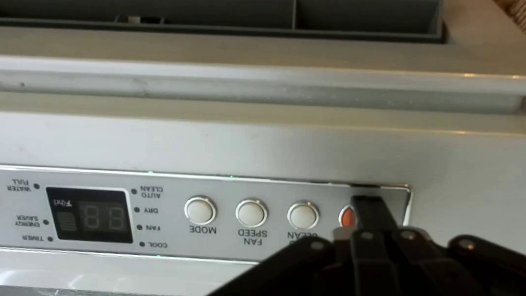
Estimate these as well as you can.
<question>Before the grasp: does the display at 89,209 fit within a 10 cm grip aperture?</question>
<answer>yes</answer>
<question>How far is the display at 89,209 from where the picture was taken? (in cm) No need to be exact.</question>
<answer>The depth is 18 cm.</answer>
